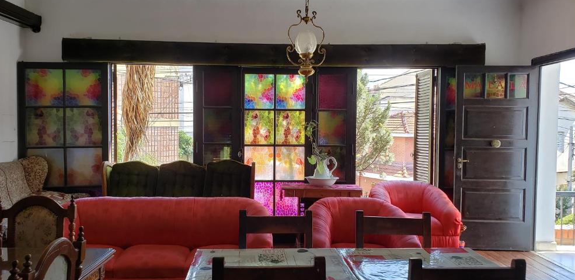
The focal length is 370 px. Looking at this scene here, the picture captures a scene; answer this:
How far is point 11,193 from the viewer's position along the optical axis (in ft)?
12.4

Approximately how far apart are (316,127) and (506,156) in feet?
7.40

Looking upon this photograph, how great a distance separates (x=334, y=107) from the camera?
15.1 ft

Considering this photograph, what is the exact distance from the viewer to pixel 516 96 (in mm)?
4334

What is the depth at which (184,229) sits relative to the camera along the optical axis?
3.09 meters

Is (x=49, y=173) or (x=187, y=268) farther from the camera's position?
(x=49, y=173)

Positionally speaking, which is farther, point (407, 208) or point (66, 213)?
point (407, 208)

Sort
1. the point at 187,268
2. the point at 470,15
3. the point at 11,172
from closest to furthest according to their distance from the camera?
the point at 187,268 < the point at 11,172 < the point at 470,15

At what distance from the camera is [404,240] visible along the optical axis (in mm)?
2721

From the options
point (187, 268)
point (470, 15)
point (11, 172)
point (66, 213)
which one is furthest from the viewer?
point (470, 15)

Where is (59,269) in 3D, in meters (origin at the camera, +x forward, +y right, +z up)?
(1.39, -0.86, -0.49)

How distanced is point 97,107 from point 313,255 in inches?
142

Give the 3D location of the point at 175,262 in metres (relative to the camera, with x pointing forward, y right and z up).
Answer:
(2.74, -0.83, -0.91)

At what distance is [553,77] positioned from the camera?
4395mm

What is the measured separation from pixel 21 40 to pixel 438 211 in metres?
5.14

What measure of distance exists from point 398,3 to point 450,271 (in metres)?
4.02

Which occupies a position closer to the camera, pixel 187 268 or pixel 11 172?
pixel 187 268

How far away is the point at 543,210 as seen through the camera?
4.46 m

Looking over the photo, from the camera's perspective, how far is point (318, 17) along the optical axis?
4558 millimetres

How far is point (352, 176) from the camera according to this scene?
15.1ft

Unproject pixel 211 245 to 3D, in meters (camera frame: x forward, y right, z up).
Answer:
(3.09, -0.63, -0.88)

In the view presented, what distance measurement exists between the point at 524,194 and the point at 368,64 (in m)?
2.39

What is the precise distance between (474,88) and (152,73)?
5.34 meters
